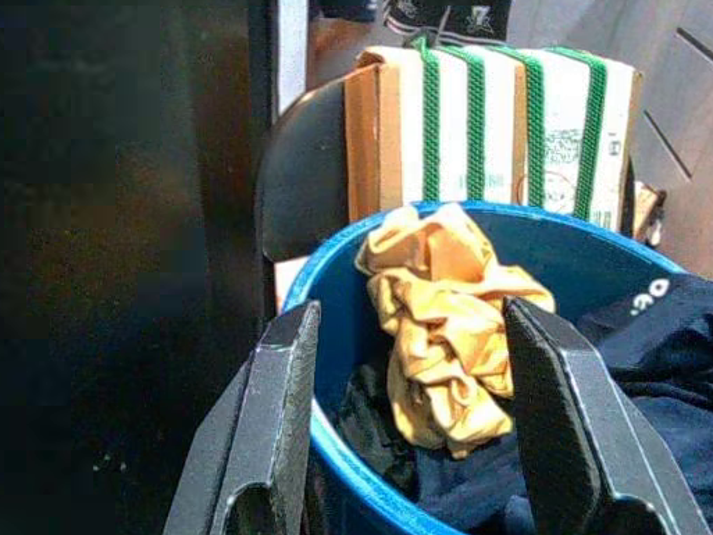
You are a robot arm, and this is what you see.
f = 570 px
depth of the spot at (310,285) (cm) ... 35
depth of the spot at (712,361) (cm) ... 30
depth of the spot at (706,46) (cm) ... 115
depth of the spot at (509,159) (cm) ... 47
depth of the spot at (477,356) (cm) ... 37
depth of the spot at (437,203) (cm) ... 44
